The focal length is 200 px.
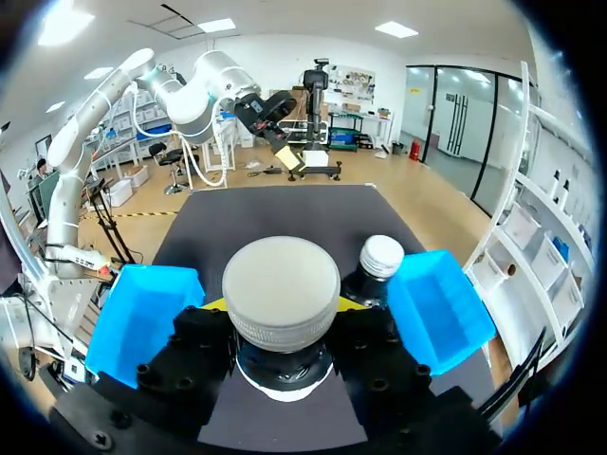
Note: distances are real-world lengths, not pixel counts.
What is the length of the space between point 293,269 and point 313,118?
2563mm

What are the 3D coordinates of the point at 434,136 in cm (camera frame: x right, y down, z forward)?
(305.1, -184.6, 321.4)

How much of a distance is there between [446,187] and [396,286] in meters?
3.499

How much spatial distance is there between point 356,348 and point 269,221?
481 mm

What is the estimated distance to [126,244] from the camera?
1.406m

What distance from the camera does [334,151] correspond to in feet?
12.040

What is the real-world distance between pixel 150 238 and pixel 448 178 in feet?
15.552

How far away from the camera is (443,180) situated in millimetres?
2917

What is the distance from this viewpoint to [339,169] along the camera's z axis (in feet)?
8.282

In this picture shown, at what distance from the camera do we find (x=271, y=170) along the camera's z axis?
9.115ft

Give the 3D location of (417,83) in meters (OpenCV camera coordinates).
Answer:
(2.953, -3.262, 3.188)

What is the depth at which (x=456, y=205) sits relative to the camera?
2215 mm

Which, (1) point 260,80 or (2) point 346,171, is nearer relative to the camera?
(2) point 346,171

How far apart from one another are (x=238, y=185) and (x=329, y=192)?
6.418 ft

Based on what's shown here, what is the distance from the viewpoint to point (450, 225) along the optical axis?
5.994 feet

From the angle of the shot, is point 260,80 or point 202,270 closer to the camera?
point 202,270

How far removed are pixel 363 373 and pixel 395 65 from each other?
18.110 feet

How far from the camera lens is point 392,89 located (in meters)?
3.627

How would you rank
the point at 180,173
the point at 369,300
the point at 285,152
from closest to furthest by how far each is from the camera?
the point at 369,300 < the point at 285,152 < the point at 180,173

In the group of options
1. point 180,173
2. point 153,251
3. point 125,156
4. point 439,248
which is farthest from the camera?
point 125,156

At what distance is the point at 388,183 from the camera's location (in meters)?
2.600

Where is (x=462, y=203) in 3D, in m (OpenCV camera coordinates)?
(2.618, -0.287, 2.264)

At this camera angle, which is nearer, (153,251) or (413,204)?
(153,251)
